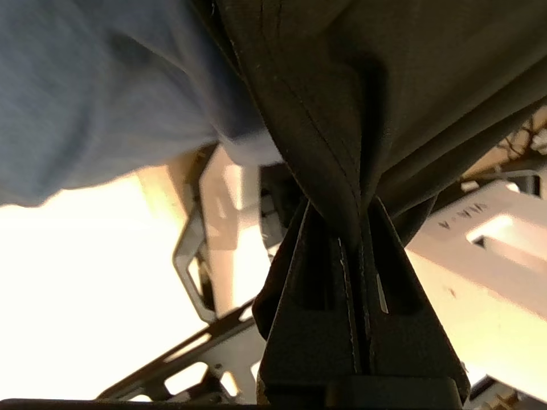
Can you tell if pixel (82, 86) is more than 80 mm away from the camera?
Yes.
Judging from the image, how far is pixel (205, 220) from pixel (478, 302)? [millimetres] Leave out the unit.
382
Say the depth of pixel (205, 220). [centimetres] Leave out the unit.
55.4
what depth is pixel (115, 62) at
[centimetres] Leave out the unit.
15.9
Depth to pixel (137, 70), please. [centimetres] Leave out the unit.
16.7
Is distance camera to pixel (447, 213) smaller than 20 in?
Yes.
